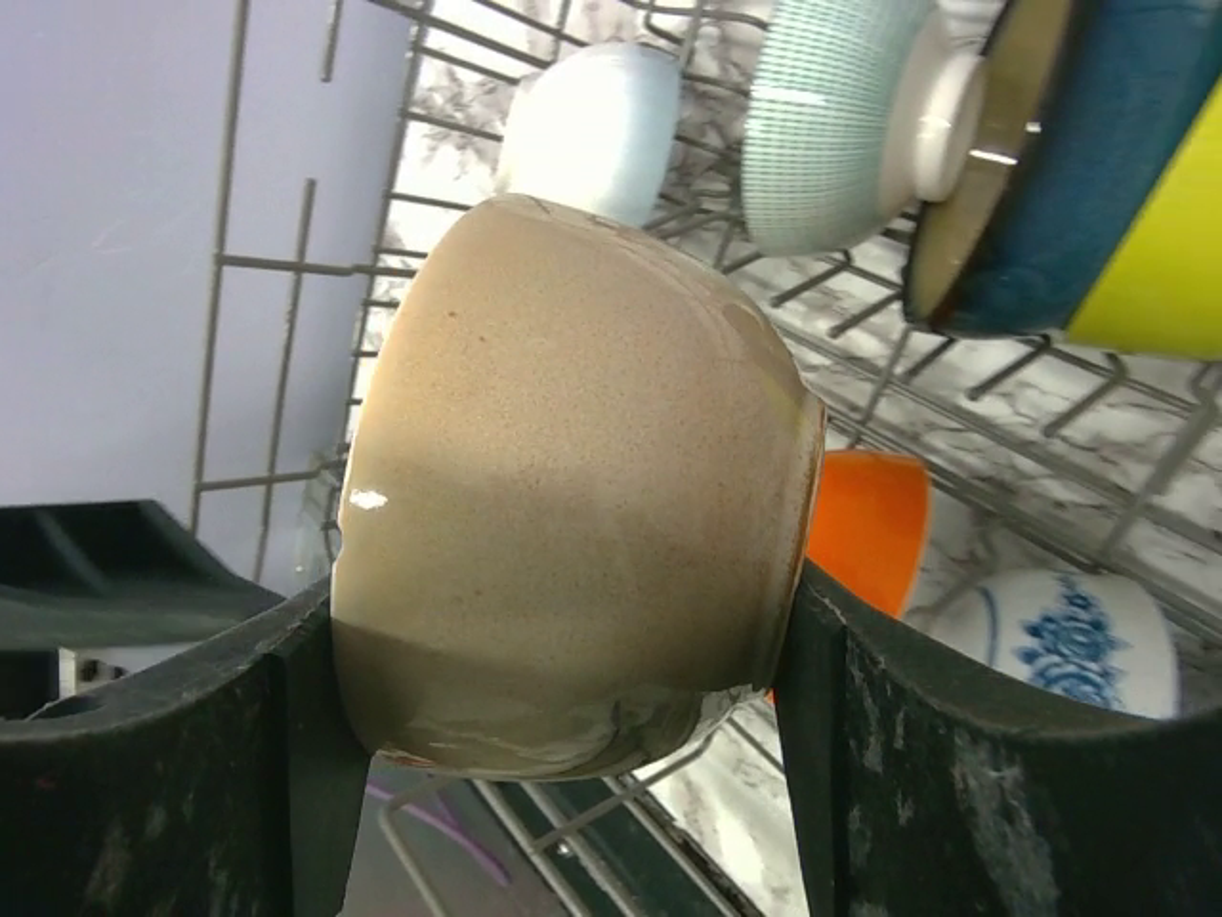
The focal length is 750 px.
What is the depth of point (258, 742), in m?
0.088
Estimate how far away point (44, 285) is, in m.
0.565
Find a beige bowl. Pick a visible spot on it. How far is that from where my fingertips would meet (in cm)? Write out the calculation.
Where the fingertips would meet: at (587, 562), depth ~ 14.9 cm
Beige bowl: at (587, 447), depth ~ 10.4 cm
Ahead = object depth - fingertip depth = 10.4 - 14.9 = -4.5 cm
Right of the fingertips ~ 0.2 cm
Down from the fingertips ~ -2.2 cm
Distance = sqrt(ahead**2 + right**2 + down**2) = sqrt((-4.5)**2 + 0.2**2 + (-2.2)**2) = 5.0 cm
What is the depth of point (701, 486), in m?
0.109
